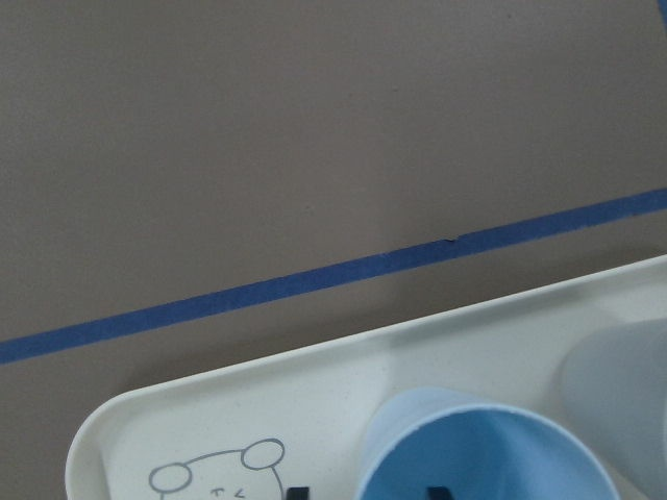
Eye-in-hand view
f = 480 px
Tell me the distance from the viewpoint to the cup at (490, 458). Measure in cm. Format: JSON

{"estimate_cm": 20.7}

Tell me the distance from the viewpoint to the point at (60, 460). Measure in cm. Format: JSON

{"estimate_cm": 21.3}

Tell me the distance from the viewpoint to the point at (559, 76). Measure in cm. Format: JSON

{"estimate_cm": 23.4}

